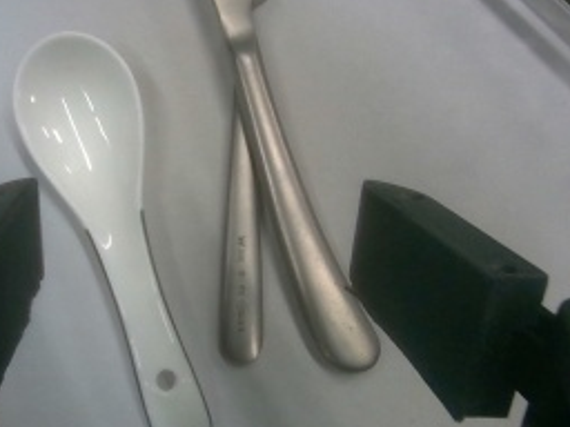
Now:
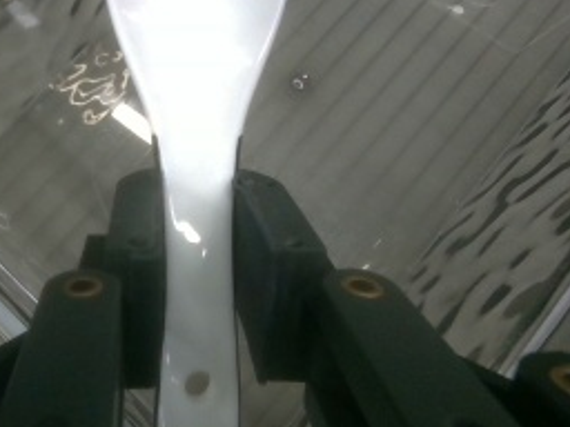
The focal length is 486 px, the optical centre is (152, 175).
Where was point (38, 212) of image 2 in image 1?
out of view
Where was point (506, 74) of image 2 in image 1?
out of view
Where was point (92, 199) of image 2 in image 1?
out of view
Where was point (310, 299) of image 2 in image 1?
on the gripper
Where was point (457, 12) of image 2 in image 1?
out of view
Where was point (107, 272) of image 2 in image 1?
on the gripper
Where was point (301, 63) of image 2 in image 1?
out of view
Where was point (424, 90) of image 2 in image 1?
out of view
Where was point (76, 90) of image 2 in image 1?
out of view
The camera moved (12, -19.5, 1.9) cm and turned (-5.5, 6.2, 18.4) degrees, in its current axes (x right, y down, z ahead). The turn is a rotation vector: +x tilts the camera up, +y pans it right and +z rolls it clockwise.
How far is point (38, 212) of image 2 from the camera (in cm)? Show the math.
Same point in image 1: out of view, so can't triangulate
Depth by eye ≈ 18.4 cm
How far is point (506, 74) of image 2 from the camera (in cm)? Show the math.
Same point in image 1: out of view, so can't triangulate
Depth by eye ≈ 18.8 cm
